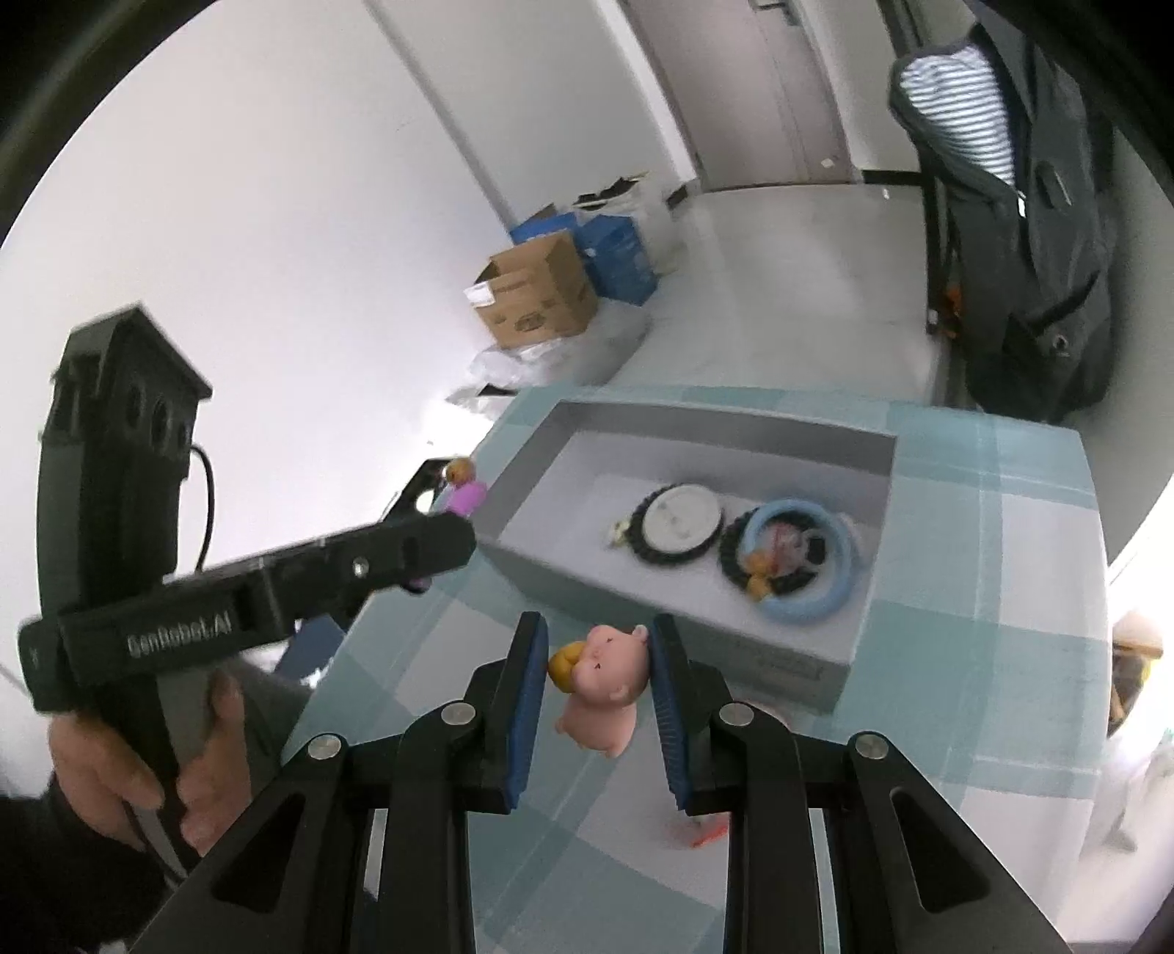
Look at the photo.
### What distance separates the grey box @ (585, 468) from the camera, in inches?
11.0 in

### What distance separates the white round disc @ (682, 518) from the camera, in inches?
9.1 in

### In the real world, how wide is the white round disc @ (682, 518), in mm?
43 mm

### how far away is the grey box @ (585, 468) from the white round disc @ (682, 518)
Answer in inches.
3.0 in

